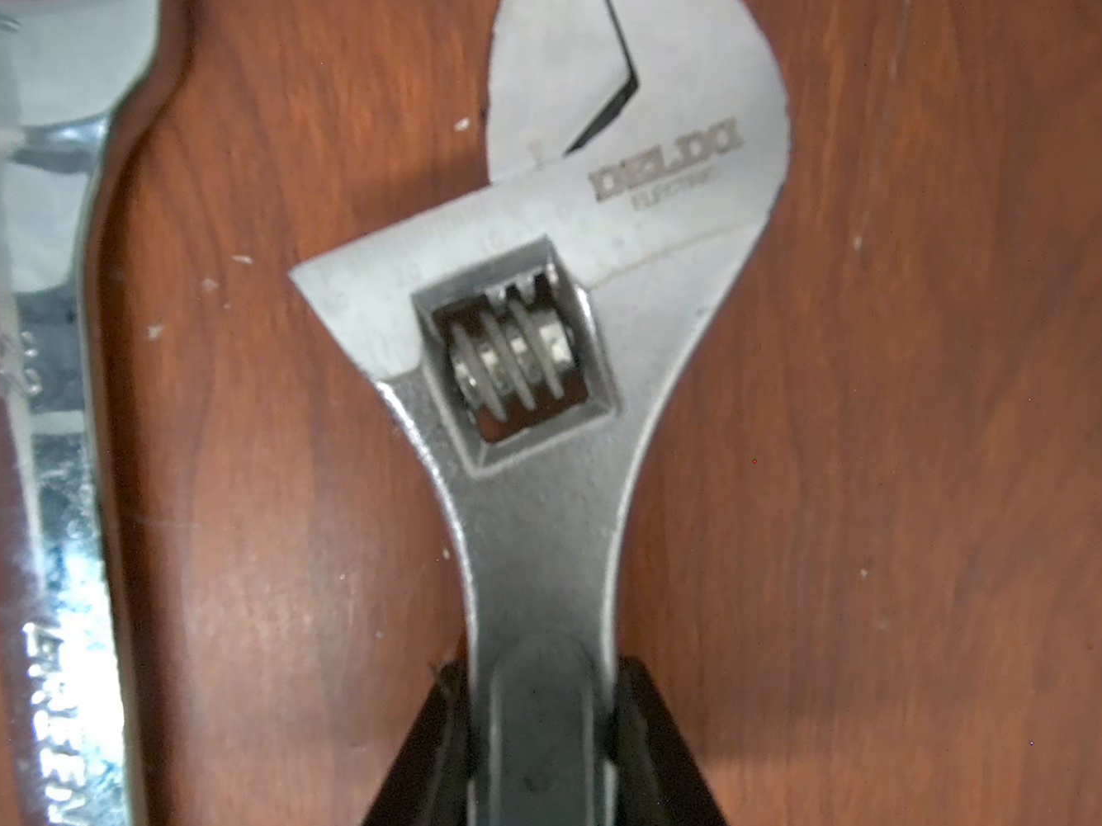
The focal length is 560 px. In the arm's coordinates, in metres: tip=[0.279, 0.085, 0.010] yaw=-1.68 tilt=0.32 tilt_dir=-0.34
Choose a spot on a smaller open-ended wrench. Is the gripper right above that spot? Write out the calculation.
Smaller open-ended wrench: at (24, 88)
Going straight down, the gripper lands at: (557, 701)
Offset right in the picture ≈ -0.070 m
Offset up in the picture ≈ 0.089 m
Picture right, in the arm's axes = (cos(yaw), sin(yaw)) = (cos(-1.68), sin(-1.68)) = (-0.109, -0.994)
Picture up, in the arm's axes = (-sin(yaw), cos(yaw)) = (0.994, -0.109)
Move = offset right × picture right + offset up × picture up = -0.070 × (-0.109, -0.994) + 0.089 × (0.994, -0.109) = (0.096, 0.060) m
Goal = tip + move = (0.279, 0.085) + (0.096, 0.060) = (0.375, 0.145) m
Length of the move = √(0.096² + 0.060²) = 0.113 m
Lined up (within 0.02 m)? 0.113 ≥ 0.02, so no
